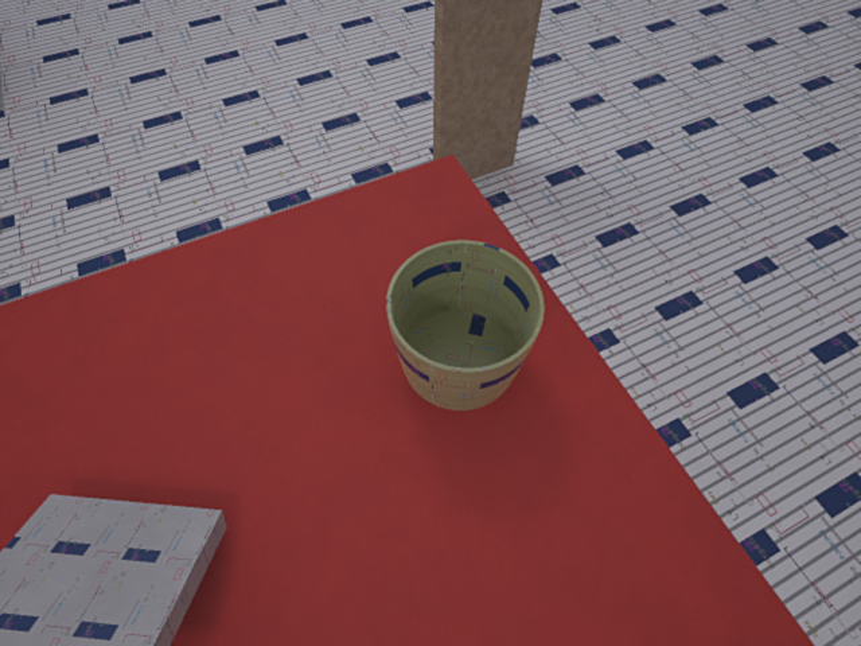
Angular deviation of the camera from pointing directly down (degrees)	31
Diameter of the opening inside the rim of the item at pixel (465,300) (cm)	13.3
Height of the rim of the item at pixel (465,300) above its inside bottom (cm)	10.6
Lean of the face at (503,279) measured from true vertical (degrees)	4
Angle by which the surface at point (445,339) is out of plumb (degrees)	90
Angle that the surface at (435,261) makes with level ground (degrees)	87
